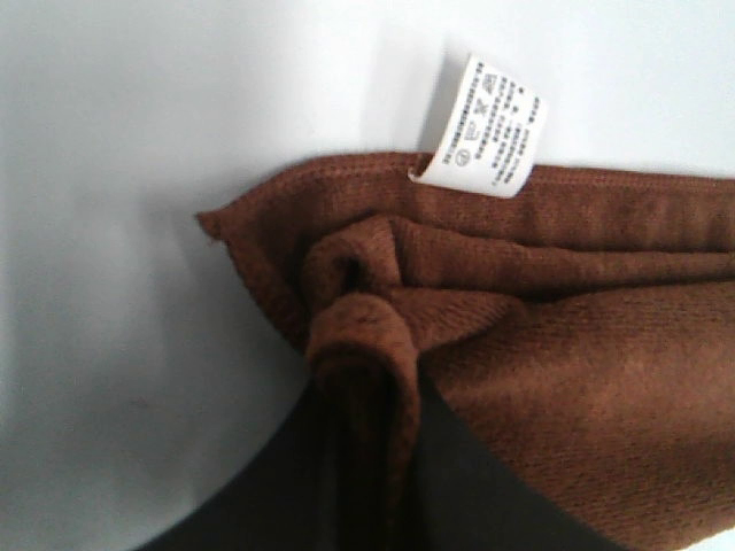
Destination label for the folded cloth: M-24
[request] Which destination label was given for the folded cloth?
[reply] The destination label given is M-24.
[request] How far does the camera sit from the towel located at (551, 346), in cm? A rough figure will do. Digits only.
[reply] 14
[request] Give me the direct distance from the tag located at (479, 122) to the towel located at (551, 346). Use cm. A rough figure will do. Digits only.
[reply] 6
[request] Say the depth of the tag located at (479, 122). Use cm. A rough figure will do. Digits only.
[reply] 12
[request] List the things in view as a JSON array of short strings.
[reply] ["brown cloth", "white printed label", "pale surface"]
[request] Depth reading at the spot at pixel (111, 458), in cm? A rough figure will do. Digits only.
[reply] 11
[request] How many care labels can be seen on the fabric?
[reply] There is one care label.
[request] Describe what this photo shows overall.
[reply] A brown piece of fabric, which looks like a towel, lies folded and bunched up on a plain pale surface. A small white label with dark printing sticks out from its stitched edge. The lower part of the picture is dark and blurry.
